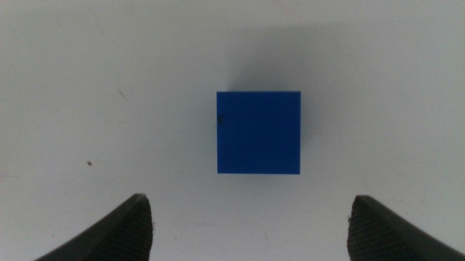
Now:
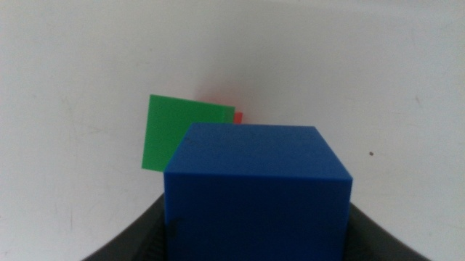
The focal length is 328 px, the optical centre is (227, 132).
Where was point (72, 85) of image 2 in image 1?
out of view
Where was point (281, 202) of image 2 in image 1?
moved
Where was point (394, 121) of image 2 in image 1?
[103, 122]
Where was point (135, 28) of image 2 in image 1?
out of view
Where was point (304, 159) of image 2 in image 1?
on the gripper
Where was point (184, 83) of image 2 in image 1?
out of view
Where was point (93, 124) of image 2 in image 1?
out of view
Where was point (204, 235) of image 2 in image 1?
moved
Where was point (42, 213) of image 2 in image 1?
out of view
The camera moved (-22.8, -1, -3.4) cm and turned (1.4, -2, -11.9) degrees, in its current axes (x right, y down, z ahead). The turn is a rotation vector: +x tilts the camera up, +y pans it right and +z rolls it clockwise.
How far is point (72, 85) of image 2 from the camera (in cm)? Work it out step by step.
Match in image 1: out of view, so can't triangulate
Depth by eye ≈ 32.1 cm
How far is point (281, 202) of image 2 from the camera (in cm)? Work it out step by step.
Match in image 1: it moved, so can't triangulate
Depth by eye ≈ 9.6 cm
